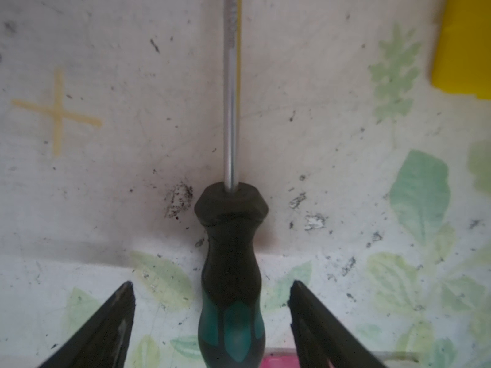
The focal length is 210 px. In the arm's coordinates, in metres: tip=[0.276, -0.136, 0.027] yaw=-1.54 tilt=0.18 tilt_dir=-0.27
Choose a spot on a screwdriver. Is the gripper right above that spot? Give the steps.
Screwdriver: pixel (221, 334)
Spot straight below the gripper: (213, 297)
Offset right in the picture ≈ 0.004 m
Offset up in the picture ≈ -0.008 m
Picture right, in the arm's axes = (cos(yaw), sin(yaw)) = (cos(-1.54), sin(-1.54)) = (0.031, -1.000)
Picture up, in the arm's axes = (-sin(yaw), cos(yaw)) = (1.000, 0.031)
Move = offset right × picture right + offset up × picture up = 0.004 × (0.031, -1.000) + (-0.008) × (1.000, 0.031) = (-0.008, -0.004) m
Target = tip + move = (0.276, -0.136) + (-0.008, -0.004) = (0.268, -0.140) m
Length of the move = √((-0.008)² + (-0.004)²) = 0.009 m
Lined up (within 0.02 m)? 0.009 < 0.02, so yes
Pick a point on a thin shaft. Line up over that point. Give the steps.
Thin shaft: pixel (231, 55)
Spot straight below the gripper: (213, 297)
Offset right in the picture ≈ 0.009 m
Offset up in the picture ≈ 0.096 m
Picture right, in the arm's axes = (cos(yaw), sin(yaw)) = (cos(-1.54), sin(-1.54)) = (0.031, -1.000)
Picture up, in the arm's axes = (-sin(yaw), cos(yaw)) = (1.000, 0.031)
Move = offset right × picture right + offset up × picture up = 0.009 × (0.031, -1.000) + 0.096 × (1.000, 0.031) = (0.096, -0.006) m
Target = tip + move = (0.276, -0.136) + (0.096, -0.006) = (0.372, -0.142) m
Length of the move = √(0.096² + (-0.006)²) = 0.096 m
Lined up to begin with (within 0.02 m)? 0.096 ≥ 0.02, so no
